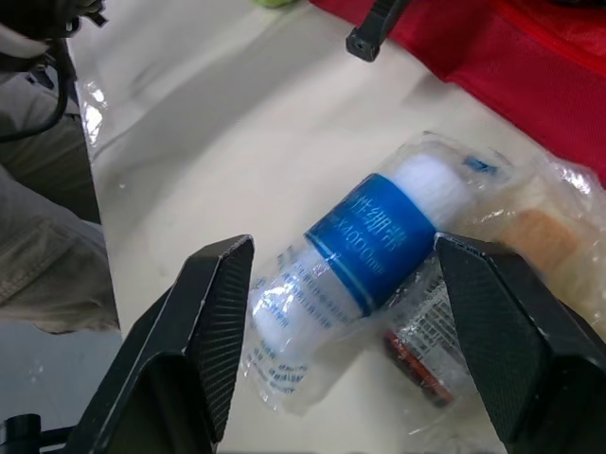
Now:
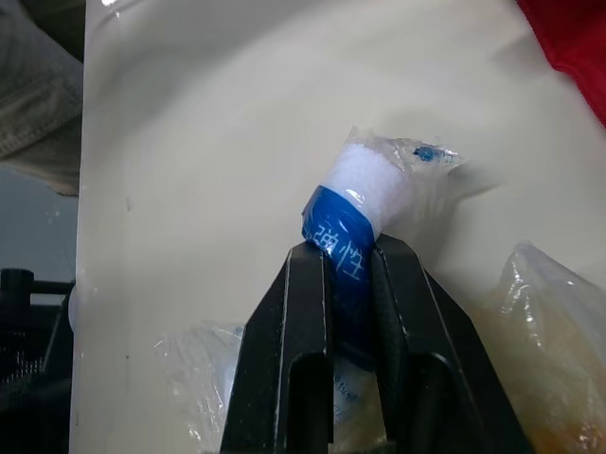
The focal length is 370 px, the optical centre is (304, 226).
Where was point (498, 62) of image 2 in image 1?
[411, 89]
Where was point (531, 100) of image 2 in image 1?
[439, 103]
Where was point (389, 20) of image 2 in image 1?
[330, 85]
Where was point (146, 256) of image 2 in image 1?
hidden
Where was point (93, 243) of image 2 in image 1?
[133, 310]
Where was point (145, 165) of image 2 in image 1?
[166, 235]
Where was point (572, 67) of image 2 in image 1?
[456, 78]
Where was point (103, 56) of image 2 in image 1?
[108, 171]
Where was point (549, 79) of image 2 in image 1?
[446, 89]
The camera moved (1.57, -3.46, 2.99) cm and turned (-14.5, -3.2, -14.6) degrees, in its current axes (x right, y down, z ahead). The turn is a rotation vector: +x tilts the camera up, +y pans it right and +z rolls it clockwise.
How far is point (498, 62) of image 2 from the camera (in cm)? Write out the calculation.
Same point in image 1: (411, 89)
Lens distortion: small
With the camera's turn undone = (411, 89) rotated by (14.5, 3.2, 14.6) degrees = (499, 7)
Parallax in y = 7 - 62 = -55 px
Pixels from centre = 7 - 226 = -219 px
Depth = (focal length · move down - pixels from centre · move ahead) / parallax = (370 · (-3.46) - (-219) · 2.99) / (-55) = (-1280.2 - (-654.81)) / (-55) = -625.39 / (-55) = 11.4 cm
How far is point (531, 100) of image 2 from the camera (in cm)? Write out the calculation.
Same point in image 1: (439, 103)
Lens distortion: small
With the camera's turn undone = (439, 103) rotated by (14.5, 3.2, 14.6) degrees = (524, 32)
Parallax in y = 32 - 100 = -68 px
Pixels from centre = 32 - 226 = -194 px
Depth = (focal length · move down - pixels from centre · move ahead) / parallax = (370 · (-3.46) - (-194) · 2.99) / (-68) = (-1280.2 - (-580.06)) / (-68) = -700.14 / (-68) = 10.3 cm
